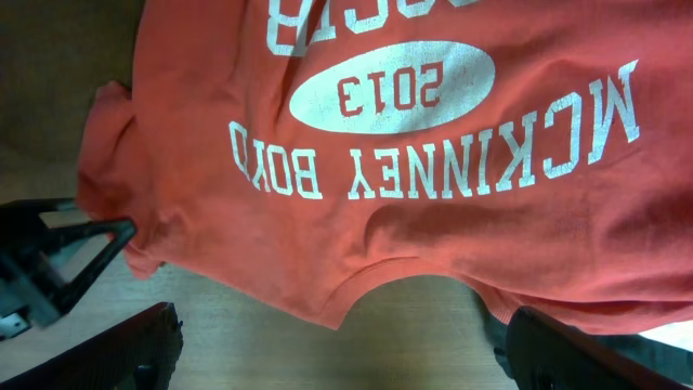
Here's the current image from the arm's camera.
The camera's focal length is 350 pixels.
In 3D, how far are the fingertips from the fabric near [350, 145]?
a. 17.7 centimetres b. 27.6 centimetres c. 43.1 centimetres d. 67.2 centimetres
a.

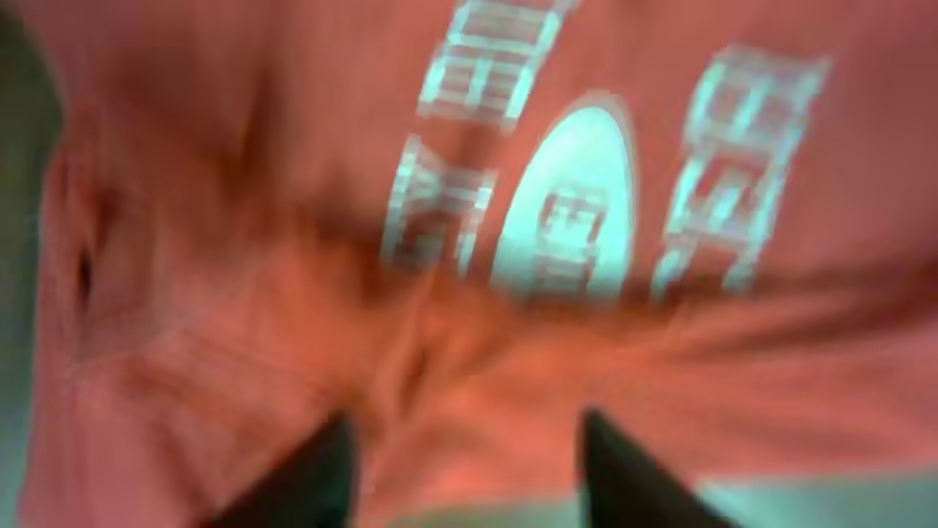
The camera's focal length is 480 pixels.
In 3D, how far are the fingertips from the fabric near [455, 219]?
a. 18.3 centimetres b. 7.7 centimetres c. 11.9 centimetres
c.

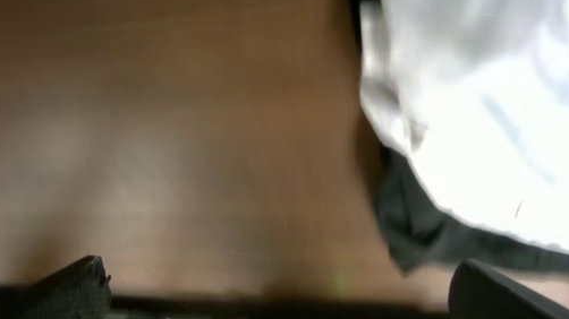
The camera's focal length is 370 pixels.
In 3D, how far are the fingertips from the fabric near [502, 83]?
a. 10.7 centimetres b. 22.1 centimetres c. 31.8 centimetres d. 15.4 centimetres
d.

